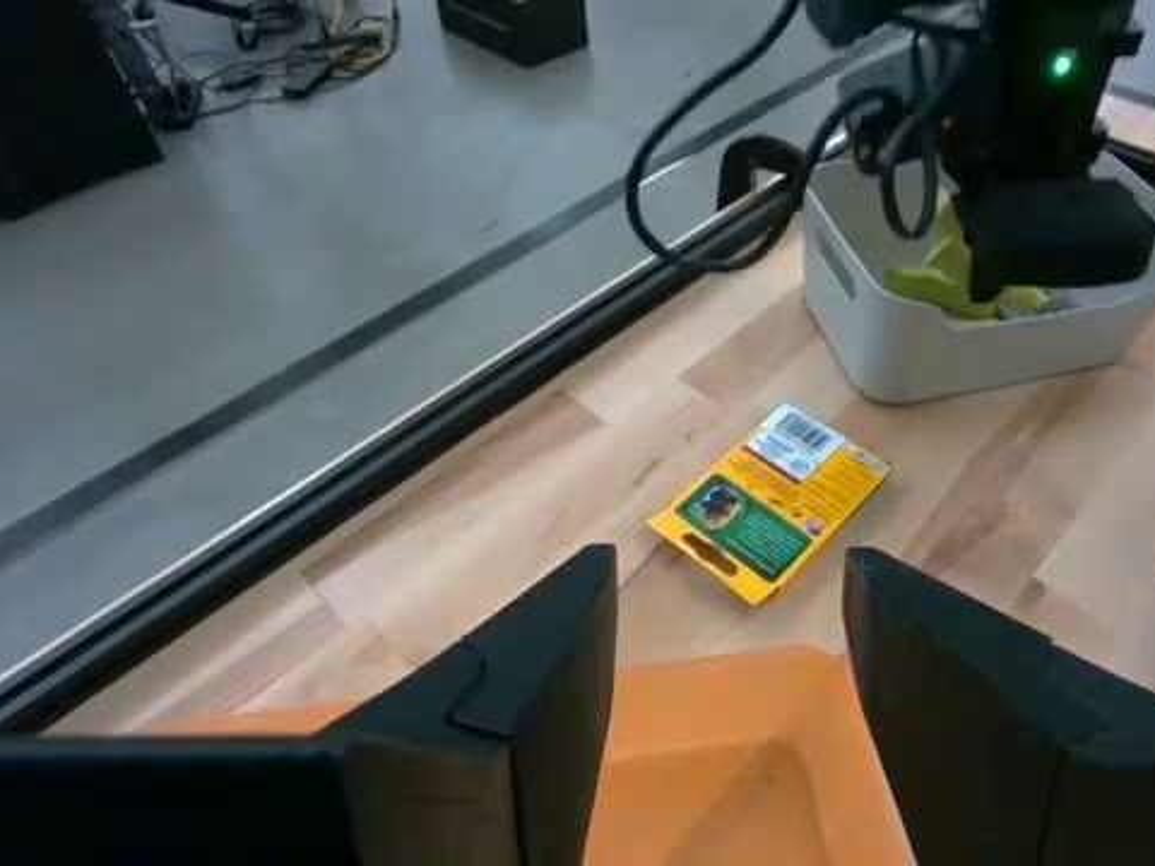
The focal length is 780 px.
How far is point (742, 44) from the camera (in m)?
2.701
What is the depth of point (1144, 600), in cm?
36.4
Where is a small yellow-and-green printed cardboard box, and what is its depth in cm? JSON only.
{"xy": [766, 496], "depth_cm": 39.4}
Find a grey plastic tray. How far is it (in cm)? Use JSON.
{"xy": [978, 340], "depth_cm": 41.2}
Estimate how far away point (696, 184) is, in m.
2.133
